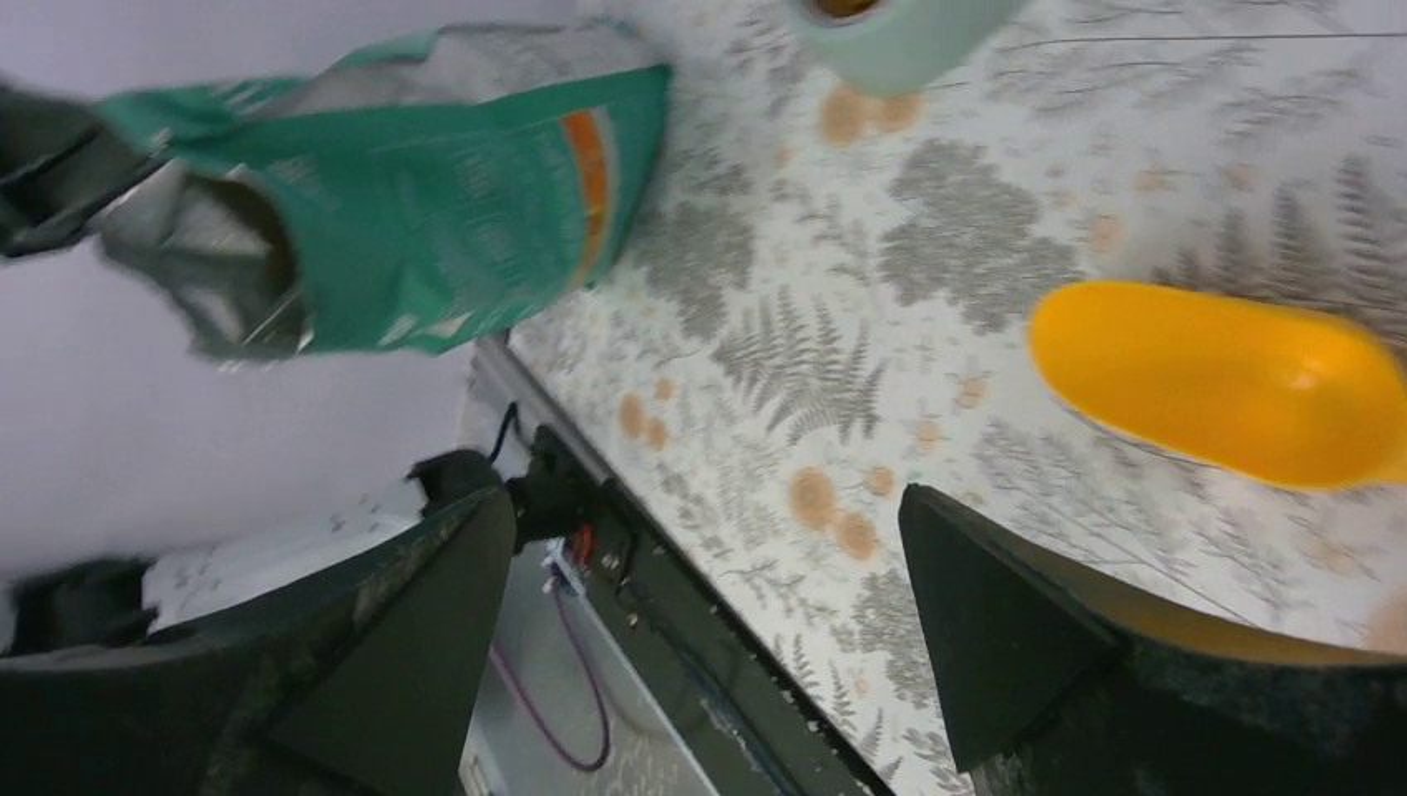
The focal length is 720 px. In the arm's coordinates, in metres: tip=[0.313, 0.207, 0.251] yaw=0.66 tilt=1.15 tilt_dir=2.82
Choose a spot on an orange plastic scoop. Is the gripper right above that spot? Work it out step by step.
Orange plastic scoop: pixel (1258, 385)
Spot straight below the gripper: (1160, 442)
Error right in the image ≈ 0.038 m
Error up in the image ≈ 0.024 m
Image right, in the arm's axes = (cos(yaw), sin(yaw)) = (cos(0.66), sin(0.66)) = (0.790, 0.613)
Image up, in the arm's axes = (-sin(yaw), cos(yaw)) = (-0.613, 0.790)
Move = error right × image right + error up × image up = 0.038 × (0.790, 0.613) + 0.024 × (-0.613, 0.790) = (0.015, 0.042) m
Target = tip + move = (0.313, 0.207) + (0.015, 0.042) = (0.328, 0.249) m
Length of the move = √(0.015² + 0.042²) = 0.045 m
Lined up (within 0.02 m)? 0.045 ≥ 0.02, so no
